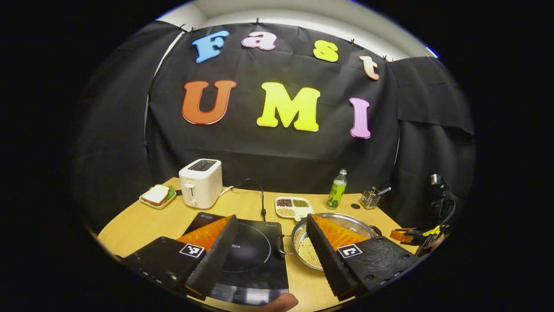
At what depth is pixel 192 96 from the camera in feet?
1.948

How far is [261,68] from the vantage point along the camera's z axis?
1.996ft

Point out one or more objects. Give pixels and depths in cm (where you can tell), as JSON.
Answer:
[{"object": "sandwich", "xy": [157, 196]}, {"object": "black induction cooktop", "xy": [250, 255], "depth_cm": 24.4}, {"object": "white toaster", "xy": [200, 182], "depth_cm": 40.6}]

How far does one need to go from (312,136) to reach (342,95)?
1.165ft

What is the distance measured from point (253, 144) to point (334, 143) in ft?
1.483

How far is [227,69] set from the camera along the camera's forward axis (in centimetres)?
58.4

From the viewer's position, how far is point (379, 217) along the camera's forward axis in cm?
44.4

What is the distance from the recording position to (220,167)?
22.98 inches

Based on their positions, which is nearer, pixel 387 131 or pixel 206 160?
pixel 206 160

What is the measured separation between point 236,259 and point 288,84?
842 millimetres

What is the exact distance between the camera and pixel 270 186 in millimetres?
768

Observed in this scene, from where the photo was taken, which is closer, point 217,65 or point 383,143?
point 217,65

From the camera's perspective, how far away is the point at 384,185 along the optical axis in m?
0.768

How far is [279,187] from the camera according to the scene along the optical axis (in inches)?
30.57

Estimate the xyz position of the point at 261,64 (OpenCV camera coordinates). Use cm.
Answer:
(-8.0, -58.1, 60.1)

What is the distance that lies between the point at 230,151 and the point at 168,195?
410 millimetres

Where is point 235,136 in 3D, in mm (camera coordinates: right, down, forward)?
(-214, -126, 694)
